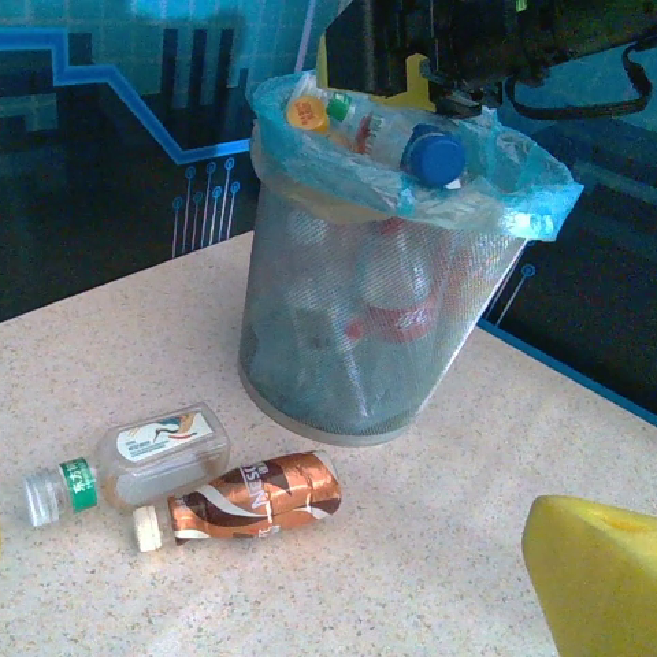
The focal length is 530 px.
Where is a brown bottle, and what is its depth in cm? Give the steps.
Location: (251, 500)
Edges: (136, 532), (336, 479)
Apparent span = sqrt((336 - 136)^2 + (532 - 479)^2) = 207 px
True span: about 15.9 cm
Depth = focal length * true span / apparent span = 530 * 15.9 / 207 = 40.7 cm
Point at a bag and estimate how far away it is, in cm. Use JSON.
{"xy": [524, 205], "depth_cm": 35.2}
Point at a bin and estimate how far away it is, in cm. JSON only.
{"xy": [360, 356], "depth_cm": 45.4}
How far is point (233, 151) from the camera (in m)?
0.739
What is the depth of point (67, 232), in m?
0.601
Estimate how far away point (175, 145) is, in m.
0.654
